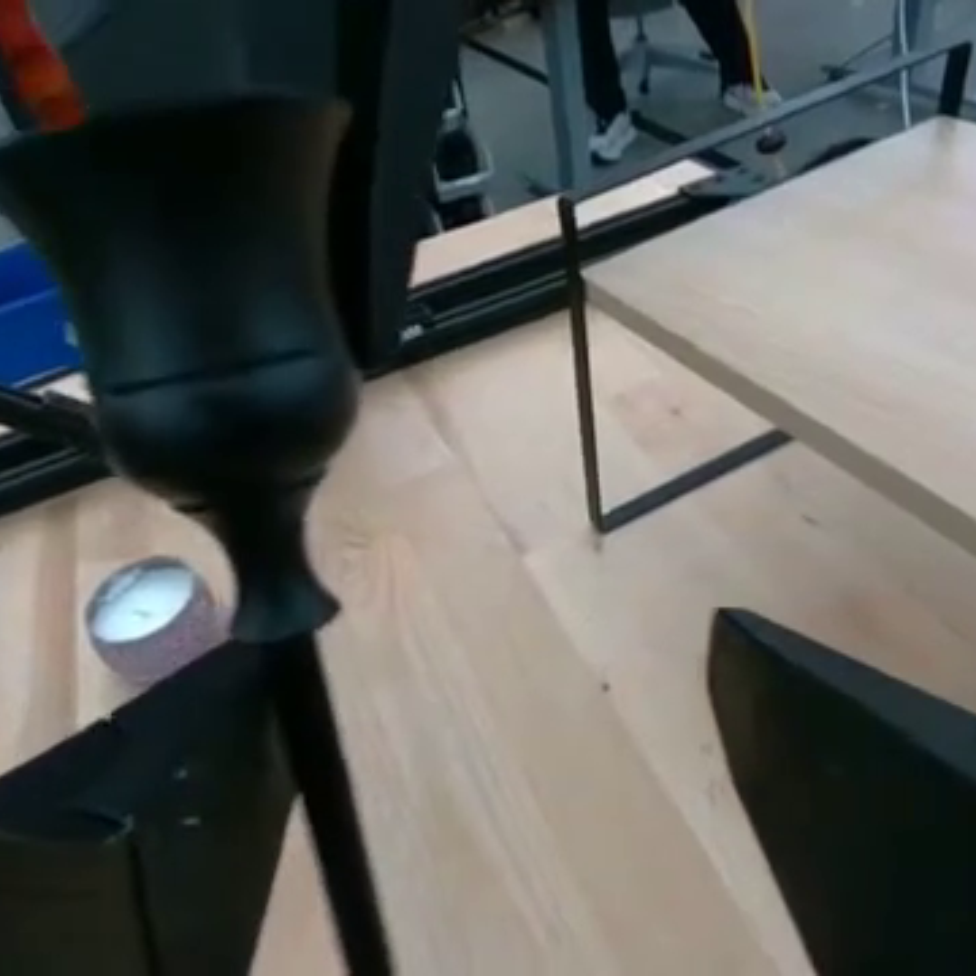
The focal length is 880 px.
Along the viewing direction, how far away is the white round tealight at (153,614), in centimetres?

approx. 42.7 centimeters

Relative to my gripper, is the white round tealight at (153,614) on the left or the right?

left

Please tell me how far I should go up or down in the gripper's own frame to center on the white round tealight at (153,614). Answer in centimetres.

15.1 centimeters down

